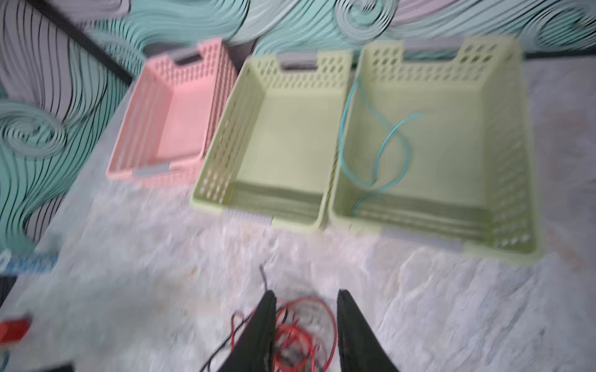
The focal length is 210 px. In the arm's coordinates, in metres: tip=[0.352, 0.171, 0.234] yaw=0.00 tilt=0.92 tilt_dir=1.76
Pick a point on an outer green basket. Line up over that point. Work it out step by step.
Outer green basket: pixel (462, 202)
Going straight down, the gripper lands at: (342, 290)
Offset right in the image ~ 0.178 m
Offset up in the image ~ 0.105 m
Image right, in the arm's axes = (cos(yaw), sin(yaw)) = (cos(0.00), sin(0.00)) = (1.000, 0.000)
Image up, in the arm's axes = (-sin(yaw), cos(yaw)) = (0.000, 1.000)
Move = offset right * image right + offset up * image up = 0.178 * (1.000, 0.000) + 0.105 * (0.000, 1.000) = (0.178, 0.105) m
Goal = tip + move = (0.352, 0.171) + (0.178, 0.105) = (0.530, 0.276) m
Length of the move = sqrt(0.178**2 + 0.105**2) = 0.207 m
Already lined up (within 0.02 m)? 0.207 >= 0.02, so no
